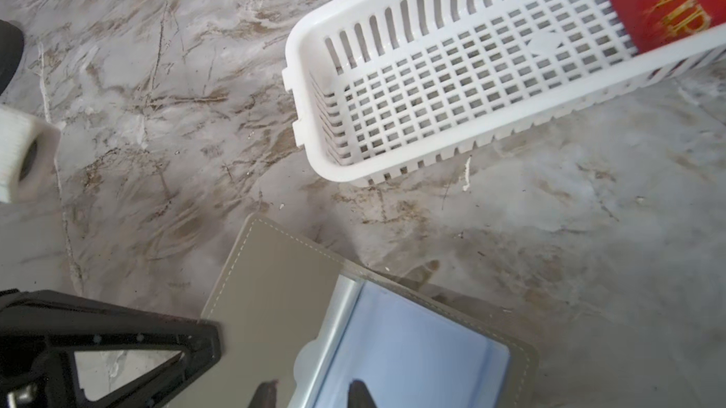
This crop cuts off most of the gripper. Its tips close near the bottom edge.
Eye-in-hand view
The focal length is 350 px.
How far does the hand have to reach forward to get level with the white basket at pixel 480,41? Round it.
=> The white basket at pixel 480,41: 16 cm.
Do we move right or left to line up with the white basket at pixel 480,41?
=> The white basket at pixel 480,41? right.
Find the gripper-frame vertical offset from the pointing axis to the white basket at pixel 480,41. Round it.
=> Move the gripper 8 cm up.
